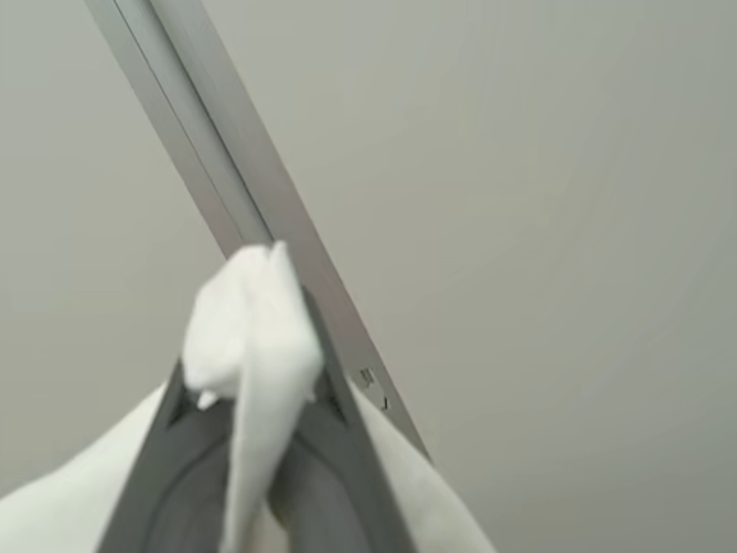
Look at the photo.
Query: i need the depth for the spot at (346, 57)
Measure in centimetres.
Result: Estimated at 45.6 cm.
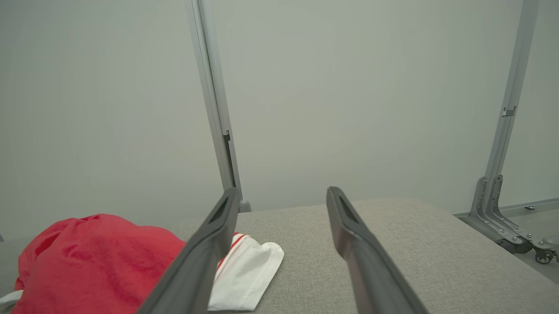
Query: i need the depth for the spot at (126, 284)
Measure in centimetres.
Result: Estimated at 23.2 cm.
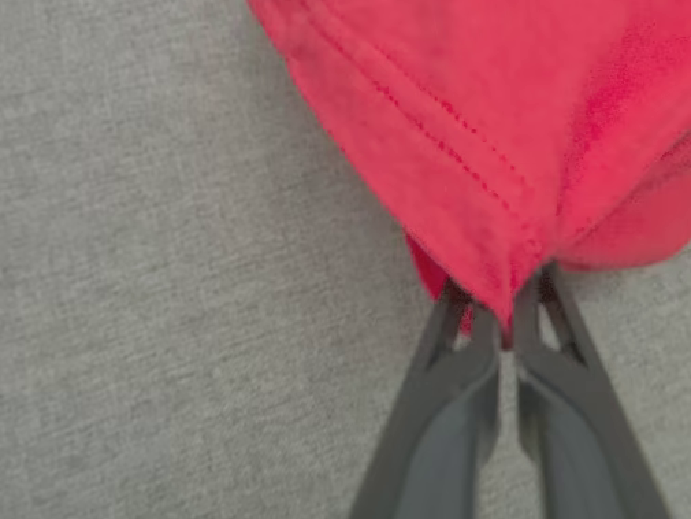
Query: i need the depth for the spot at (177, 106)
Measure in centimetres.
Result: Estimated at 19.9 cm.
